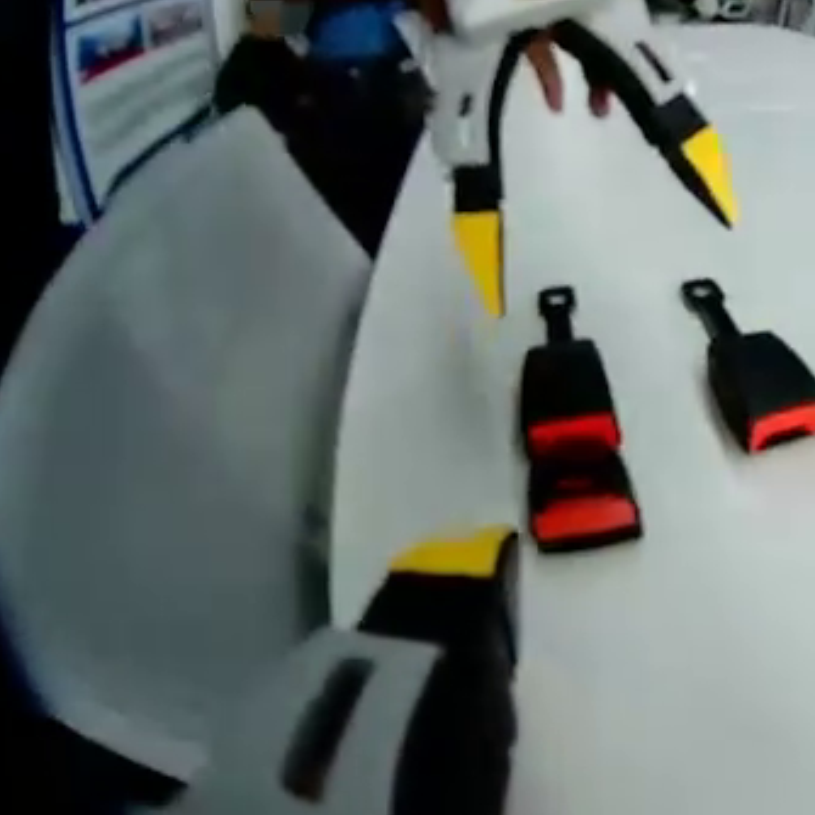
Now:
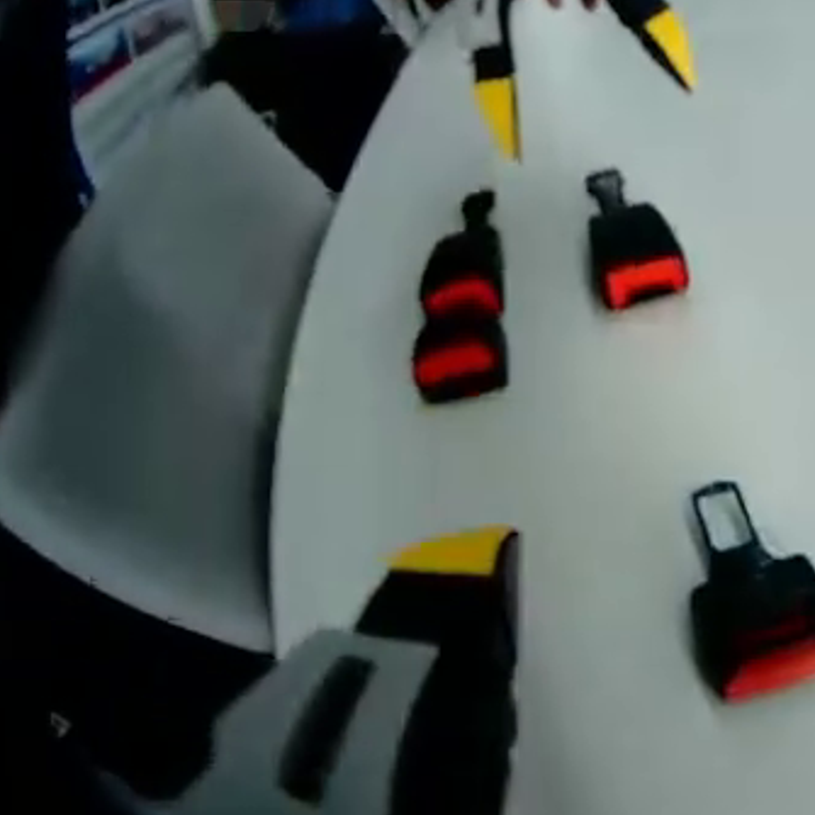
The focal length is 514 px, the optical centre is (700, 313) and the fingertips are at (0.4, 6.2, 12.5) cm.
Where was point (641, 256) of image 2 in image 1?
[786, 402]
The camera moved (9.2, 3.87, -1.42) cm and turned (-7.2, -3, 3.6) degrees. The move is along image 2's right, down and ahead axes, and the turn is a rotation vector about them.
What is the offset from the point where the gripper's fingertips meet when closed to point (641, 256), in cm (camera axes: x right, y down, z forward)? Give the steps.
Same point in image 1: (786, 402)
Lens distortion: small
Corrected for the turn = (786, 402) rotated by (7.2, 3, -3.6) degrees = (816, 331)
Parallax in x = 816 - 641 = 175 px
Pixels from centre = 816 - 700 = 116 px
Depth = (focal length * move right - pixels from centre * move ahead) / parallax = (514 * 9.2 - 116 * (-1.42)) / 175 = (4728.8 - (-164.72)) / 175 = 4893.52 / 175 = 28.0 cm
Right of the camera = (x - centre x) * depth / focal length = (641 - 700) * 28.0 / 514 = -3.2 cm
Down from the camera = (y - centre y) * depth / focal length = (256 - 313) * 28.0 / 514 = -3.1 cm
Offset = (right, down, depth) - fingertips = (-3.2, -3.1, 28.0) - (0.4, 6.2, 12.5) = (-3.6, -9.3, 15.5) cm
If I closed now, would that point be between the fingertips? no
